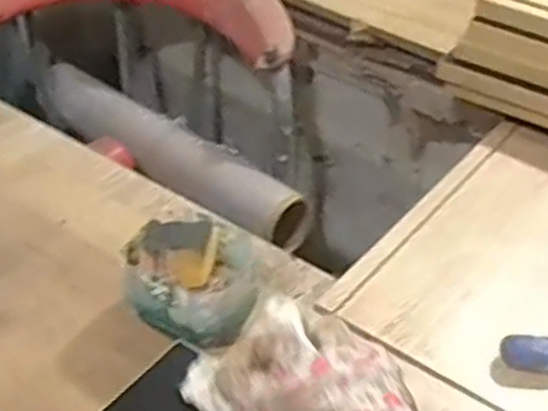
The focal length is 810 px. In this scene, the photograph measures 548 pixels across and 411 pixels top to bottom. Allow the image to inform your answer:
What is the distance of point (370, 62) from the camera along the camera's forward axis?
41.66 inches

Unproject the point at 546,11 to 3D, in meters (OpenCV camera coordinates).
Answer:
(0.303, -0.216, 0.884)

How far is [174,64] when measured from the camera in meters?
1.298

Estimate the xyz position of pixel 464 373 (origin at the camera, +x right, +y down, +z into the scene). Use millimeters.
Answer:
(150, 132, 631)

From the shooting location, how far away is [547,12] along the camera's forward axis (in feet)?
2.890

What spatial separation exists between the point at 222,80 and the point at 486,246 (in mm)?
649

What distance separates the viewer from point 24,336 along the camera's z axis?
640mm

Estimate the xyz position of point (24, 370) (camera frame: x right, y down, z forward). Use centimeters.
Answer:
(-18.6, 12.3, 61.6)

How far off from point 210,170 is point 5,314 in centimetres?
41.1

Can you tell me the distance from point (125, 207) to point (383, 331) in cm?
27.4

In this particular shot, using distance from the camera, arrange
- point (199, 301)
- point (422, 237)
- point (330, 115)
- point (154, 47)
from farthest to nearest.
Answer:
1. point (154, 47)
2. point (330, 115)
3. point (422, 237)
4. point (199, 301)

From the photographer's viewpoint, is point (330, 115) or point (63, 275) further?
point (330, 115)

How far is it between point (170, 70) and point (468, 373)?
32.69 inches

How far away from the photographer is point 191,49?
127.8 cm

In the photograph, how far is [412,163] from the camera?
3.661ft

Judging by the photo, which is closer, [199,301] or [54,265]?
[199,301]

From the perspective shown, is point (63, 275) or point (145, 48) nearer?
point (63, 275)

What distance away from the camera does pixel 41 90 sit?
4.105 feet

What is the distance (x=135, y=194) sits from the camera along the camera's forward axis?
79.5 centimetres

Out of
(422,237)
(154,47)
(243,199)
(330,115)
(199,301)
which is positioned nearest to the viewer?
(199,301)

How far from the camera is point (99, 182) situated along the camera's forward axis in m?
0.798

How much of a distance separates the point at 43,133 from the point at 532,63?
0.531m

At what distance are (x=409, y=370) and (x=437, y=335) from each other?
4.8cm
